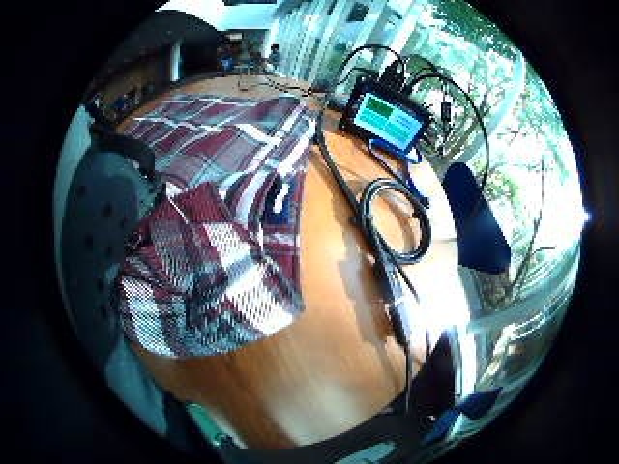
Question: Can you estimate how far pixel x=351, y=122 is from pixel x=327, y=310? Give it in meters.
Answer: 0.295 meters

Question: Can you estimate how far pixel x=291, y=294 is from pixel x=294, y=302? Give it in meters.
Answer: 0.006 meters

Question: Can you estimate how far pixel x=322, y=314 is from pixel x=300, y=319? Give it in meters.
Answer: 0.016 meters

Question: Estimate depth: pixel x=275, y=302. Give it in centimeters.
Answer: 7.9 centimeters

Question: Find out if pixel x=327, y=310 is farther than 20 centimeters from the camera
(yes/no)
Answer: No

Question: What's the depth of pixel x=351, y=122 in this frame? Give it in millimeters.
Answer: 253 millimeters

